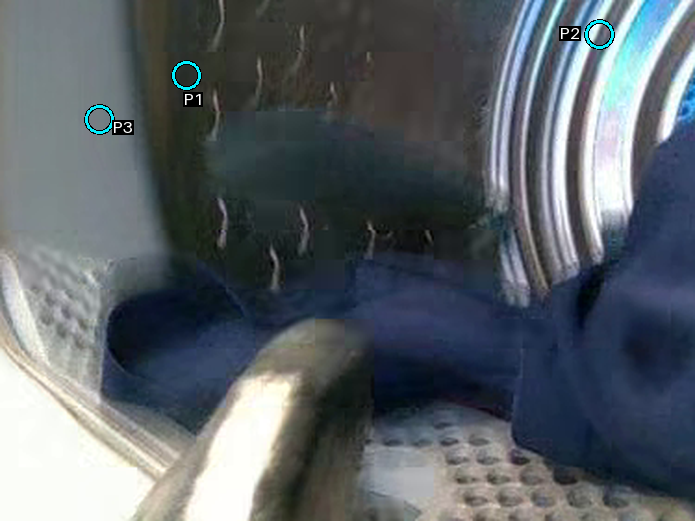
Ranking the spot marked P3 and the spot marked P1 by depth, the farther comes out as the spot marked P1.
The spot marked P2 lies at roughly 60cm from the camera.
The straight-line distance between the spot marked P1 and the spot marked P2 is 36cm.
